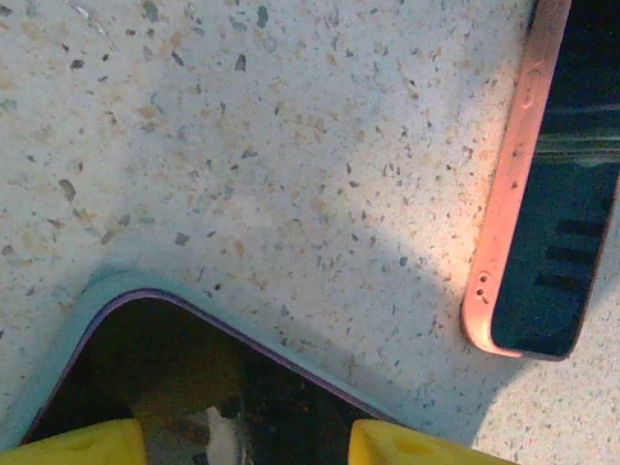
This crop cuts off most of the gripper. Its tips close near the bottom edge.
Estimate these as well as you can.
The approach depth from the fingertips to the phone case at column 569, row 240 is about 102 mm.
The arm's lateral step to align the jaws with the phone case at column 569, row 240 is 121 mm to the right.
